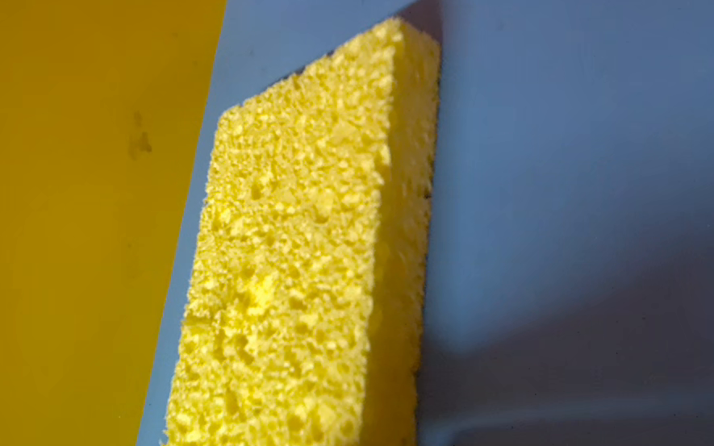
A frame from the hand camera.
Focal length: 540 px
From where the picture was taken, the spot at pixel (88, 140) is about 18.8 cm away.
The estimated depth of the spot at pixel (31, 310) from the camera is 17.2 cm.
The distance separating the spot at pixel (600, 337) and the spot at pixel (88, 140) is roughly 17.3 cm.
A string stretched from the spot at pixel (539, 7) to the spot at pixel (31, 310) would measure 16.8 cm.
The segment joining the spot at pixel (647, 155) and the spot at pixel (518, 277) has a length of 2.8 cm.
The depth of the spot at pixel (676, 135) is 8.4 cm.
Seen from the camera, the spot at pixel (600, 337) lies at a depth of 8.5 cm.
